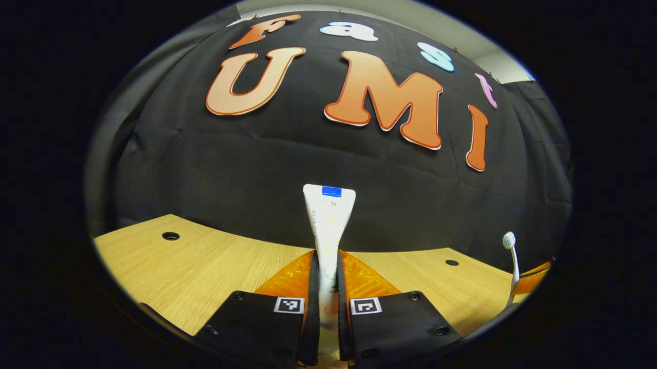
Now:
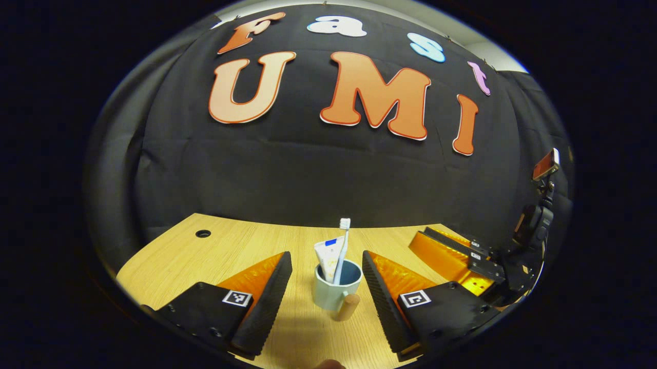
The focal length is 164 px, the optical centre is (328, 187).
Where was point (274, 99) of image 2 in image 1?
[275, 91]
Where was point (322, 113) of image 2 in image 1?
[327, 108]
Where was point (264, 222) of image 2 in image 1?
[245, 235]
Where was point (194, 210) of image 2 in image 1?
[171, 211]
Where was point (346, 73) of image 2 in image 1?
[357, 71]
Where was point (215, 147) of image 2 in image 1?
[203, 140]
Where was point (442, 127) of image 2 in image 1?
[455, 137]
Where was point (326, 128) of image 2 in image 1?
[330, 126]
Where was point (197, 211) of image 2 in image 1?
[174, 212]
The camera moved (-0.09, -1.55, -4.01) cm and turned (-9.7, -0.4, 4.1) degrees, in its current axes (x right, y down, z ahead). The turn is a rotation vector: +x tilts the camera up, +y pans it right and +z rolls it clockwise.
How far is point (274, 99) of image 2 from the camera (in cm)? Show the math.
In image 1: (275, 91)
Lens distortion: too large to triangulate
Depth by eye ≈ 15.9 cm
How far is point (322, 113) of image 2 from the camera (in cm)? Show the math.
In image 1: (327, 108)
Lens distortion: too large to triangulate
Depth by eye ≈ 17.2 cm
